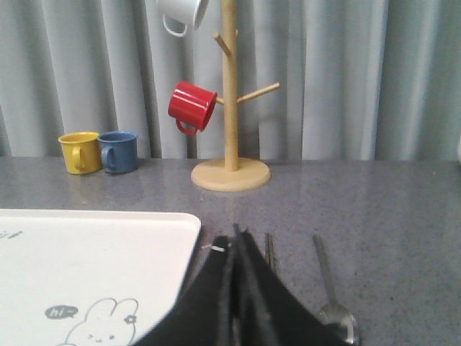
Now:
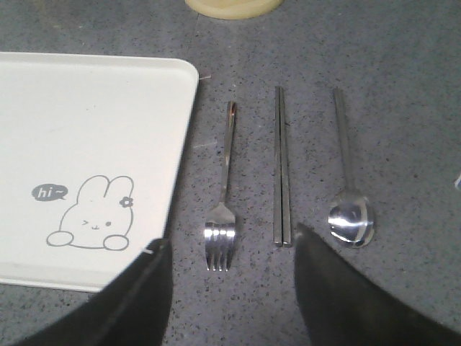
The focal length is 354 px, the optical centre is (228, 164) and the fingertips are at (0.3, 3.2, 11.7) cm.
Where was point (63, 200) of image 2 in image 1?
[73, 318]
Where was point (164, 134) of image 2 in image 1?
[169, 266]
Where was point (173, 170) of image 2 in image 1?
[175, 294]
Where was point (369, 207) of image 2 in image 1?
[354, 325]
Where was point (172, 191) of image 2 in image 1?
[172, 309]
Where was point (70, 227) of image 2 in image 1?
[75, 340]
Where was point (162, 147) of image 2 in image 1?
[166, 276]
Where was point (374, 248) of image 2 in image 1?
out of view
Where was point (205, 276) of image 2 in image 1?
out of view
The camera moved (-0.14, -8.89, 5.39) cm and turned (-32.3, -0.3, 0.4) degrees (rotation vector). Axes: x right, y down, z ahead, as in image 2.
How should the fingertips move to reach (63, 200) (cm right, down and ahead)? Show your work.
In image 1: (73, 318)
Lens distortion: small
With the camera's turn undone = (73, 318) rotated by (32.3, 0.3, -0.4) degrees = (87, 110)
Shift in y = 110 - 200 = -90 px
Pixels from centre = 110 - 164 = -54 px
Depth = (focal length × move down - pixels from centre × move ahead) / shift = (354 × (-8.89) - (-54) × 5.39) / (-90) = (-3147.06 - (-291.06)) / (-90) = -2856 / (-90) = 31.7 cm
Right of the camera = (x - centre x) × depth / focal length = (63 - 228) × 31.7 / 354 = -14.8 cm
Down from the camera = (y - centre y) × depth / focal length = (200 - 164) × 31.7 / 354 = 3.2 cm
Offset = (right, down, depth) - fingertips = (-14.8, 3.2, 31.7) - (0.3, 3.2, 11.7) = (-15.1, 0.0, 20.0) cm
Would the fingertips close on that exact spot? no
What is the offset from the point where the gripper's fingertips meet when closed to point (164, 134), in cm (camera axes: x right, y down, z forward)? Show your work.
In image 1: (169, 266)
Lens distortion: small
With the camera's turn undone = (169, 266) rotated by (32.3, 0.3, -0.4) degrees = (171, 61)
Shift in y = 61 - 134 = -73 px
Pixels from centre = 61 - 164 = -103 px
Depth = (focal length × move down - pixels from centre × move ahead) / shift = (354 × (-8.89) - (-103) × 5.39) / (-73) = (-3147.06 - (-555.17)) / (-73) = -2591.89 / (-73) = 35.5 cm
Right of the camera = (x - centre x) × depth / focal length = (164 - 228) × 35.5 / 354 = -6.4 cm
Down from the camera = (y - centre y) × depth / focal length = (134 - 164) × 35.5 / 354 = -3.0 cm
Offset = (right, down, depth) - fingertips = (-6.4, -3.0, 35.5) - (0.3, 3.2, 11.7) = (-6.7, -6.2, 23.8) cm
Would the fingertips close on that exact spot? no
